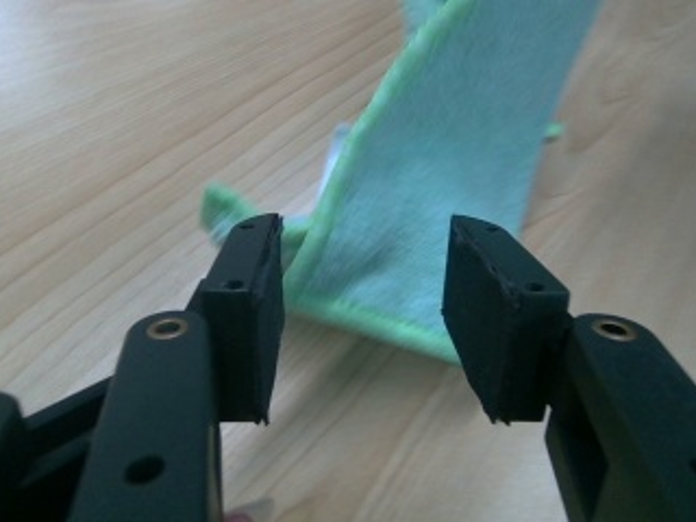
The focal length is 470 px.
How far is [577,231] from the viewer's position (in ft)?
0.720

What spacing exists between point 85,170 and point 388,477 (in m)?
0.158

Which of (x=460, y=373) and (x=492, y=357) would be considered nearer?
(x=492, y=357)

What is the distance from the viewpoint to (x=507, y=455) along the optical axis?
0.159 meters

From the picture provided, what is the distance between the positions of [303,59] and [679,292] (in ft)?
0.687

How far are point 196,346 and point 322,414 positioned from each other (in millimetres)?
95

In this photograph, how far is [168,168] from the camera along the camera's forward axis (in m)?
0.189

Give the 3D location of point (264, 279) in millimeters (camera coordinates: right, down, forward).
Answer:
(-15, 3, 83)

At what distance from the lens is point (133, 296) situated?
0.159 metres

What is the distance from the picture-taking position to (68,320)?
0.492 ft

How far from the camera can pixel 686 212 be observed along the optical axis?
242 millimetres

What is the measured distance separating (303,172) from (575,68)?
197 millimetres

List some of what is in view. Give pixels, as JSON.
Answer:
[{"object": "cloth", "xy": [451, 140]}]

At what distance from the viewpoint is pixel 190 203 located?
0.183 metres

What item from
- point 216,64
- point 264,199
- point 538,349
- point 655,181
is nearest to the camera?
point 538,349

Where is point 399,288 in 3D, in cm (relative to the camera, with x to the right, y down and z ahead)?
(1.8, 1.0, 16.6)

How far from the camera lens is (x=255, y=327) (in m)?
0.075

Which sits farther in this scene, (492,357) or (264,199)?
(264,199)
